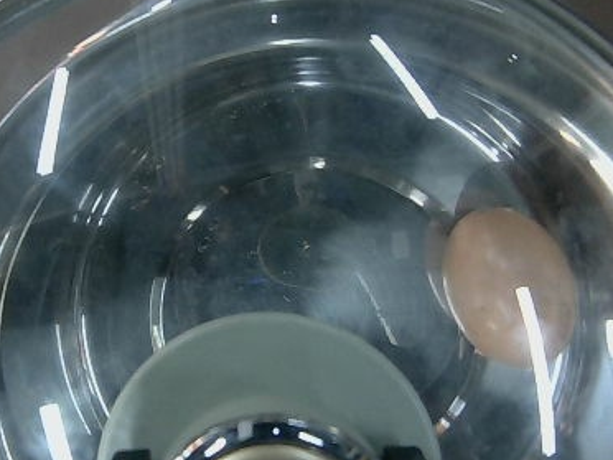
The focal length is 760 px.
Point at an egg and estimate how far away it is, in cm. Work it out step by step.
Location: (510, 286)
Edges: (448, 306), (569, 266)
Span in pixels = sqrt((569 - 448)**2 + (306 - 266)**2) = 127 px
True span ~ 3.4 cm
Distance = focal length * true span / span in pixels = 760 * 3.4 / 127 = 20.3 cm
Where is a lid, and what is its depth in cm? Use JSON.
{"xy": [345, 127], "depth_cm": 22.2}
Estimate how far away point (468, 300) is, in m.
0.220
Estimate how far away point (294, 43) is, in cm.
20.7
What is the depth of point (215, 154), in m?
0.228
